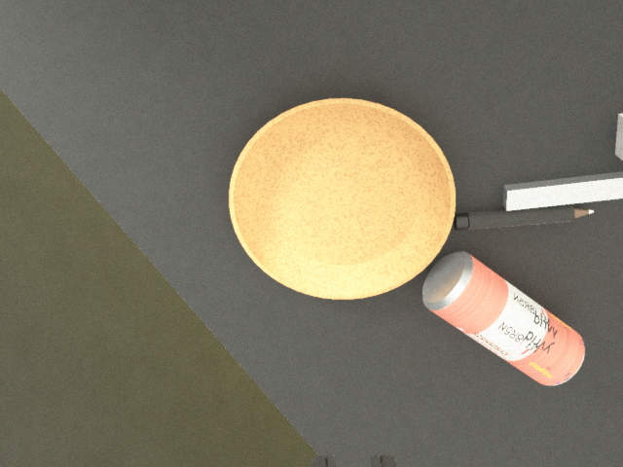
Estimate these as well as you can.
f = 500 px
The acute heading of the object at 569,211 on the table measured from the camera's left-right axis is 8 degrees.
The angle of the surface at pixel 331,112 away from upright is 53 degrees.
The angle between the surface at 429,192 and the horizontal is 32 degrees.
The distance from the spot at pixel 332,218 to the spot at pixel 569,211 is 17.7 cm.
